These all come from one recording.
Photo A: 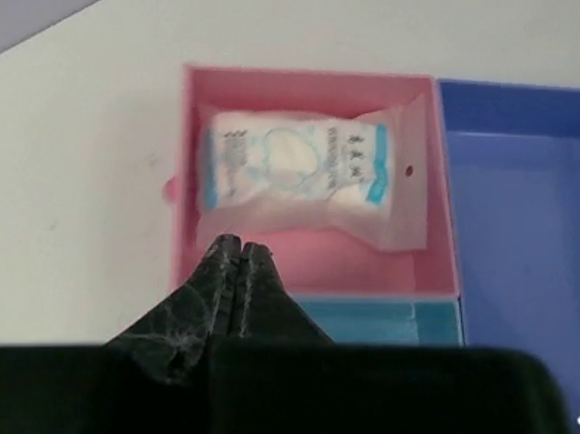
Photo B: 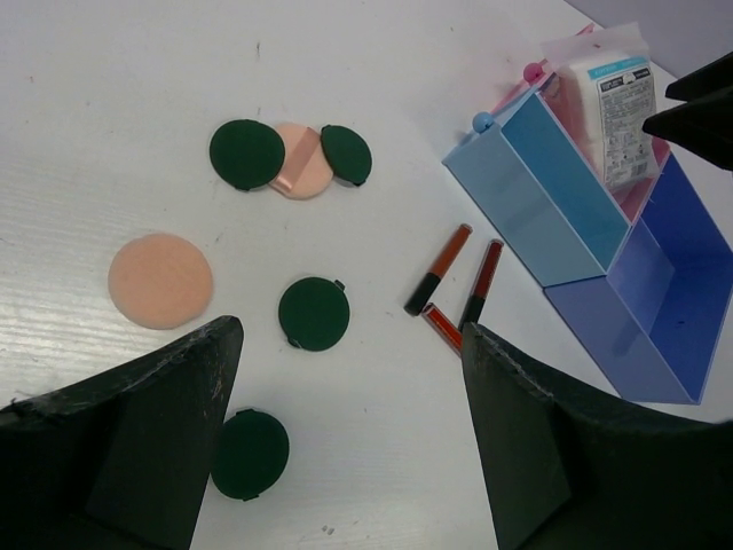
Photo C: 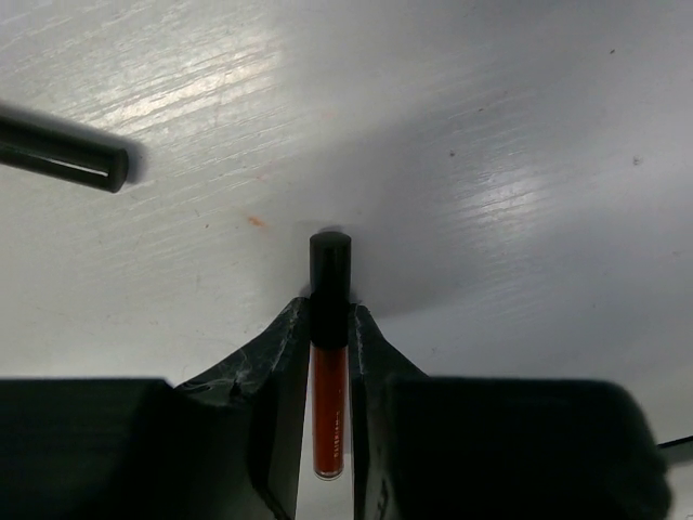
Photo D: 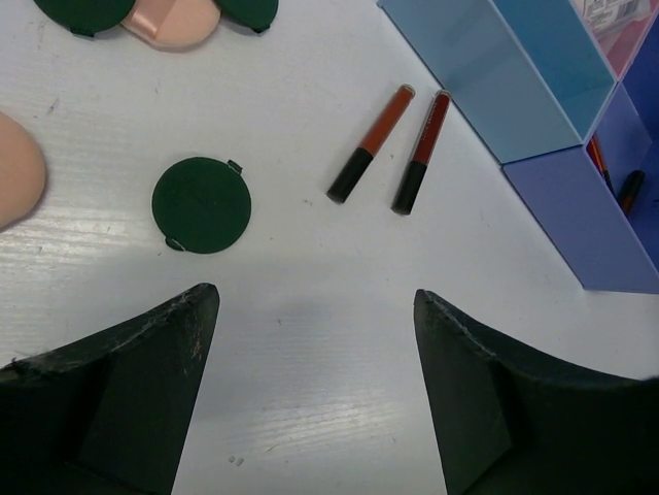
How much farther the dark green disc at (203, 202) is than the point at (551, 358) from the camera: 14 cm.
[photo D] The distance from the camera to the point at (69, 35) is 20 cm.
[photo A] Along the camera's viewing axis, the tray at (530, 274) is 42 cm out.
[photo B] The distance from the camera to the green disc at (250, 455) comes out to 28 cm.
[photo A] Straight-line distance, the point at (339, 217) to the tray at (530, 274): 15 cm.
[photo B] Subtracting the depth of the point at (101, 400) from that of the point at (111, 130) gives 21 cm.
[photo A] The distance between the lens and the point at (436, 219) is 37 cm.
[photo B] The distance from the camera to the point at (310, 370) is 32 cm.
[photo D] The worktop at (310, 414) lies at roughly 26 cm from the camera.
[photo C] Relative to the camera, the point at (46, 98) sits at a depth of 12 cm.
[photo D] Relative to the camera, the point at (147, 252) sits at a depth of 21 cm.
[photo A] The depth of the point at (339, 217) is 38 cm.
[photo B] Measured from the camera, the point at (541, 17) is 55 cm away.
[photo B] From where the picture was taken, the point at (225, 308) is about 30 cm away.
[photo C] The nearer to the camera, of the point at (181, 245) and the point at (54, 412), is the point at (54, 412).
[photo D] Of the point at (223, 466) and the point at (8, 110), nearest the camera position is the point at (8, 110).
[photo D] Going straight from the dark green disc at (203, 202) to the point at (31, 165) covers 8 cm.
